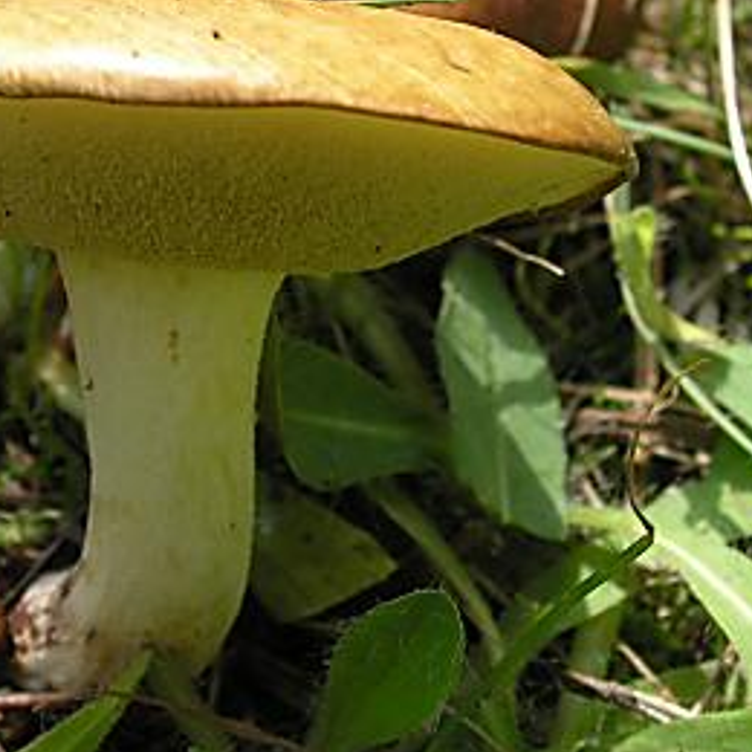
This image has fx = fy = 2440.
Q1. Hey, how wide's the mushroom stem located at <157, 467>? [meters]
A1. The mushroom stem located at <157, 467>: about 0.017 meters.

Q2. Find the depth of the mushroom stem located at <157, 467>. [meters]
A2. Roughly 0.257 meters.

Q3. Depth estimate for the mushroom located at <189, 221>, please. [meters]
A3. Its depth is about 0.230 meters.

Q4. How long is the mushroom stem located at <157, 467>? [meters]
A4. Approximately 0.044 meters.

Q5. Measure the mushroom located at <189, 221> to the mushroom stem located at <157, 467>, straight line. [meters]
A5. I get 0.037 meters.

